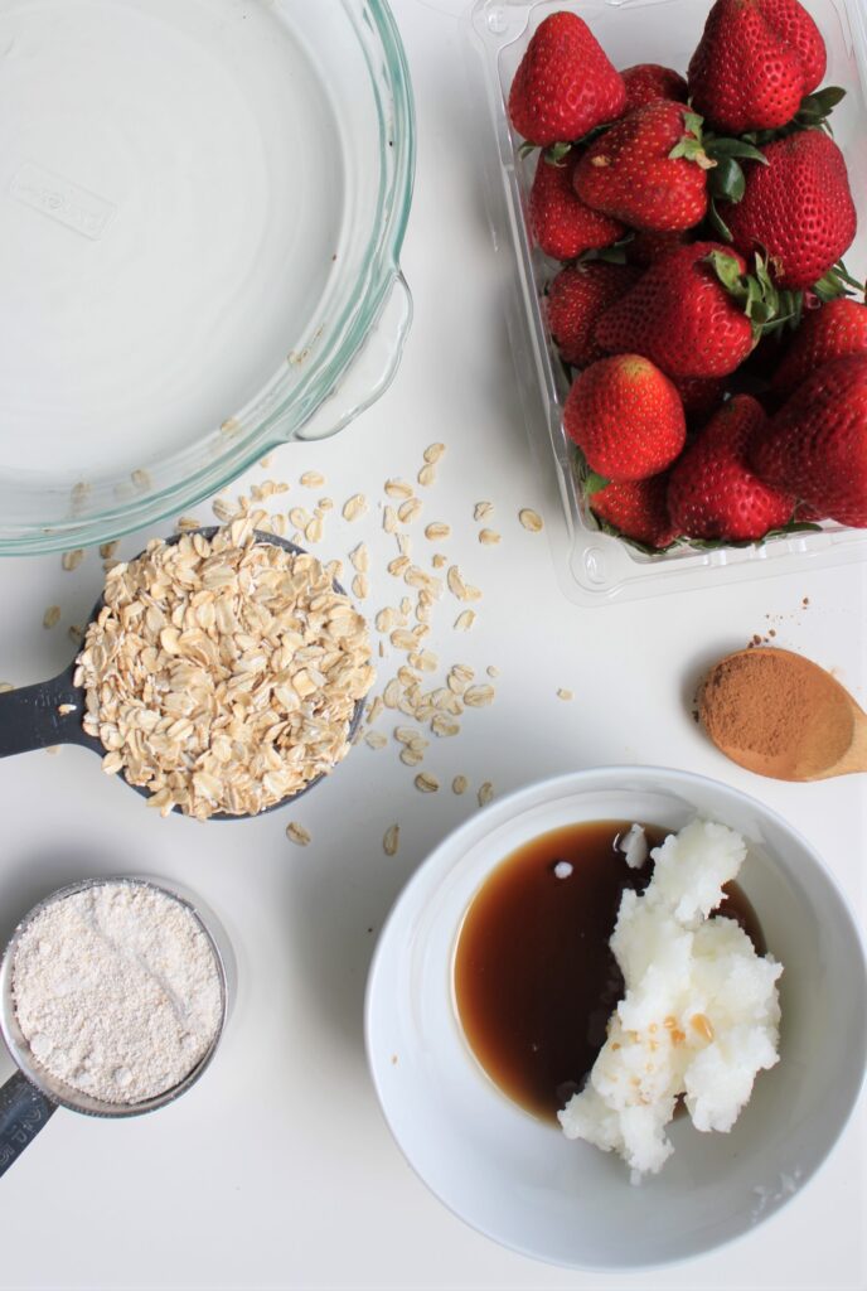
Before I pick it up, is the white powder near 117,990 wider than 10 cm? True or false?
Answer: false
check: width of the cinnamon pile near 773,714 < 7 cm? True or false?
Answer: true
Would a ruler show the maple syrup near 552,960 as wider than 20 cm? True or false?
Answer: false
how big is the white solid fat near 681,1009 lengthwise
A rough figure will do.
Answer: about 12 cm
How wide must the gripper open to fit around the red strawberry near 682,317? A rough figure will do.
Answer: about 4 cm
